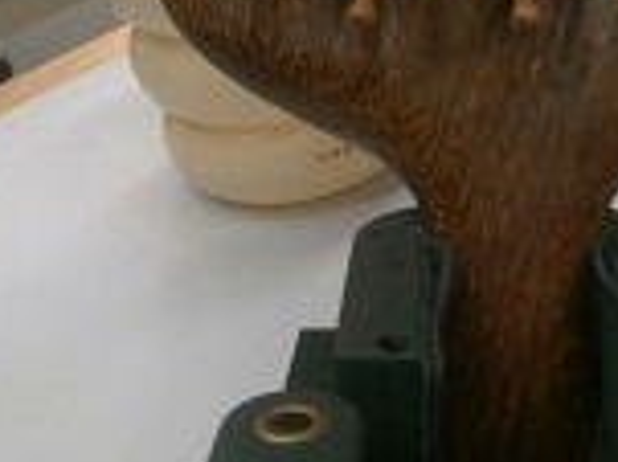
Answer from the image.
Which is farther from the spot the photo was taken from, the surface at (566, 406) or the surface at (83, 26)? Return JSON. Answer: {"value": "surface at (83, 26)"}
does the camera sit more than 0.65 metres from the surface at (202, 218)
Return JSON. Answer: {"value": false}
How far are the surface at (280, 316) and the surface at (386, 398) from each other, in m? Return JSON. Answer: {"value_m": 0.205}
